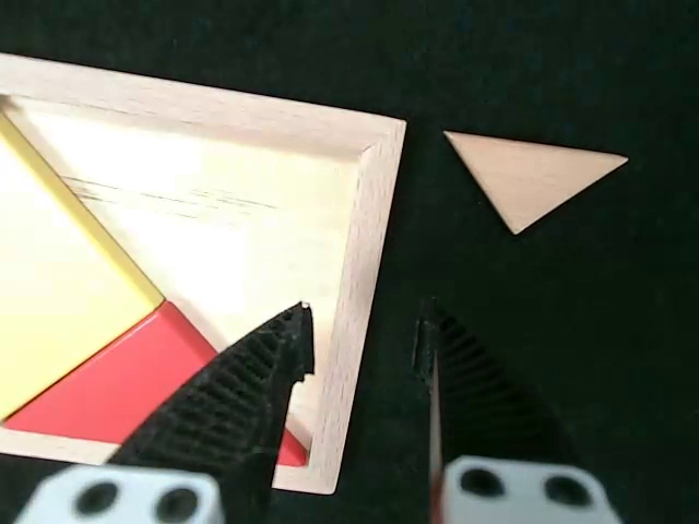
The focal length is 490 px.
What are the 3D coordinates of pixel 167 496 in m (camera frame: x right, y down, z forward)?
(-0.026, 0.036, 0.074)

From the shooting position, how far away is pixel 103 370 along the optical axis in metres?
0.149

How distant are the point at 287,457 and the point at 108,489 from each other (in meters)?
0.093

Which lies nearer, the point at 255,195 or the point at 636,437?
the point at 255,195

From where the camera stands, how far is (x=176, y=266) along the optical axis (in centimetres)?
14.6

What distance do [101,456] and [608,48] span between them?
190 millimetres

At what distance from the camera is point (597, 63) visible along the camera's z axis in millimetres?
131

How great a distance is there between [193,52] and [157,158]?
3.0 centimetres

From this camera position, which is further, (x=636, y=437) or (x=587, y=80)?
(x=636, y=437)

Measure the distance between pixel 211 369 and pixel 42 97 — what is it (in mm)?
88

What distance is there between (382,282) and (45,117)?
0.339 feet

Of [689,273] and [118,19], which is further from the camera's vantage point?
[689,273]

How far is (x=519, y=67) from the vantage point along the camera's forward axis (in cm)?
13.1

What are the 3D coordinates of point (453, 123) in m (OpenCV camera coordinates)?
(0.030, -0.035, 0.135)

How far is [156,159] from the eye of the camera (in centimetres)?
13.7

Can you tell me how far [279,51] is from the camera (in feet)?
0.425

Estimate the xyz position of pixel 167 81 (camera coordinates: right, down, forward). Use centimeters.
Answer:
(-4.5, -4.5, 12.9)

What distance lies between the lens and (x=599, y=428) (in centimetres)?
16.4

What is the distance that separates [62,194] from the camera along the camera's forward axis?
138 millimetres

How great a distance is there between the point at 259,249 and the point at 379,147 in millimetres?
45

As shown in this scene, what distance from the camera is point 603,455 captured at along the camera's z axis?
0.167m
